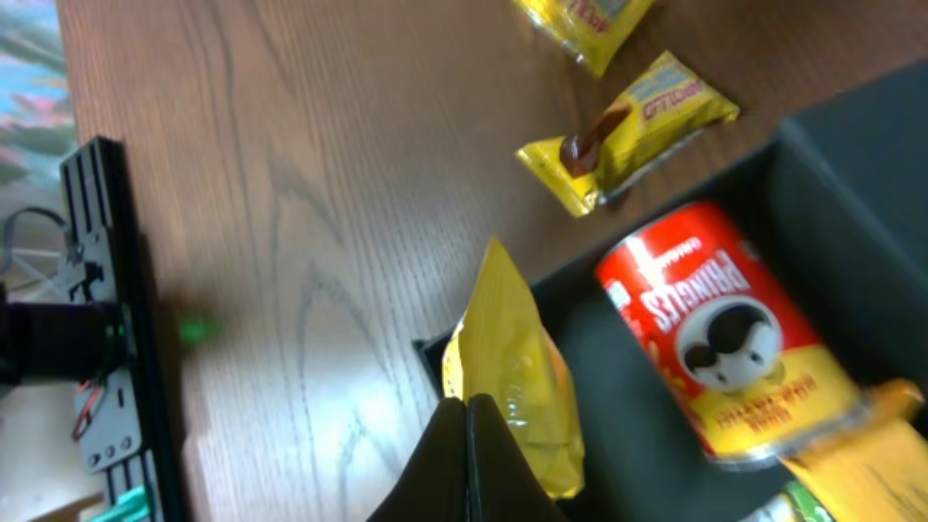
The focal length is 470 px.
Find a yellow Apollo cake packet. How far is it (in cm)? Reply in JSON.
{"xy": [587, 166], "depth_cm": 25.8}
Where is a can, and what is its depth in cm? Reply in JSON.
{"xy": [764, 390], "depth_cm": 17.7}
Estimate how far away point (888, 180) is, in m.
0.171
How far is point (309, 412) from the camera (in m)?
0.337
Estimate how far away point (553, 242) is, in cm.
29.1
